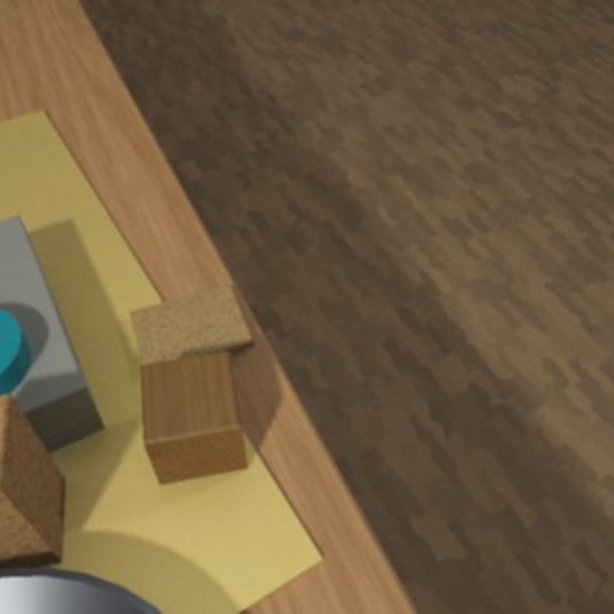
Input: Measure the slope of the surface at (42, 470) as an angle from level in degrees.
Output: 90 deg
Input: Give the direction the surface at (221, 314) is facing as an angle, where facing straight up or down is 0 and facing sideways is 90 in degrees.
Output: 0 deg
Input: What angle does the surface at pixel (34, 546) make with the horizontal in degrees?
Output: 90 deg
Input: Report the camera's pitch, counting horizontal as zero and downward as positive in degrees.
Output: 50 deg
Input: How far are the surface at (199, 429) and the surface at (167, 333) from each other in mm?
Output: 77 millimeters
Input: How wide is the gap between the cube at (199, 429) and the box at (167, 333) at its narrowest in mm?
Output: 17 millimeters
